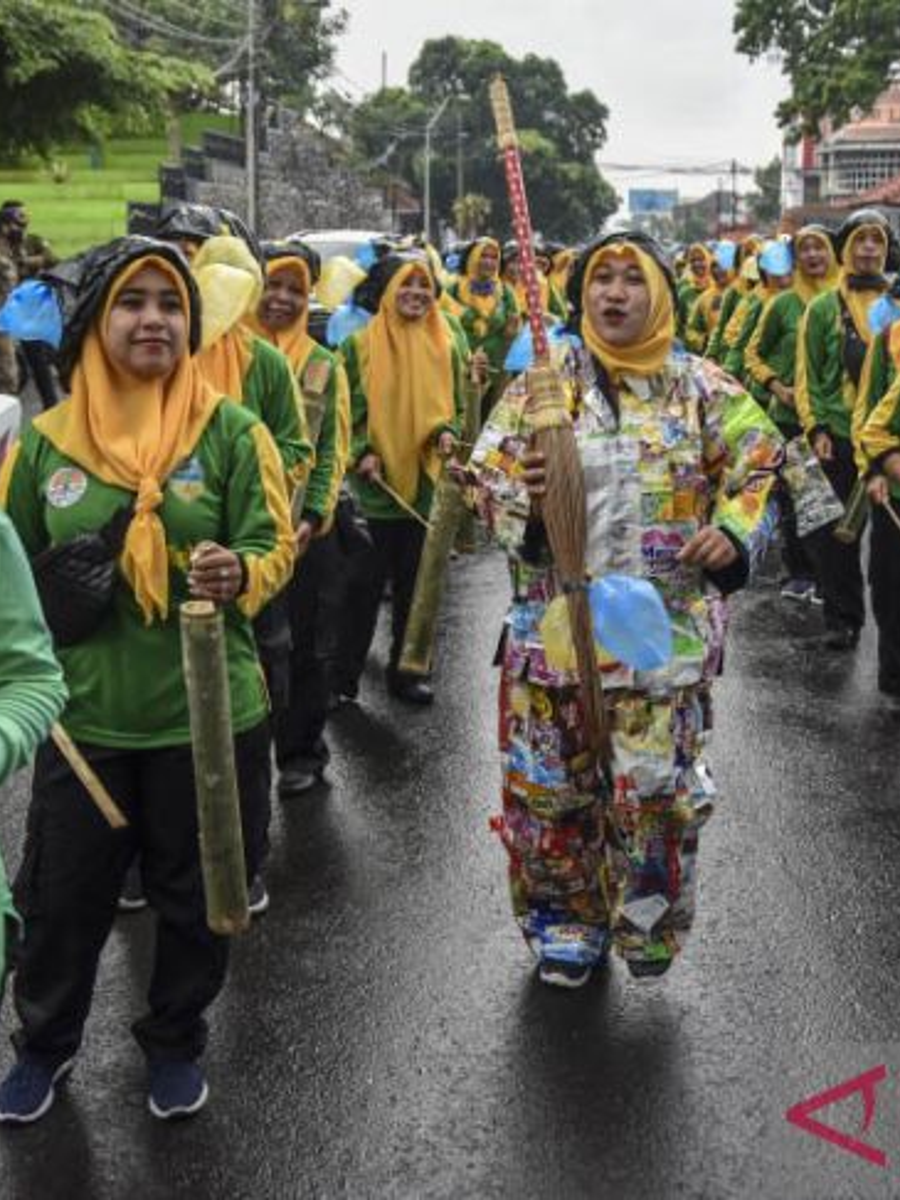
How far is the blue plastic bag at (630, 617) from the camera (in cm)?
384.0
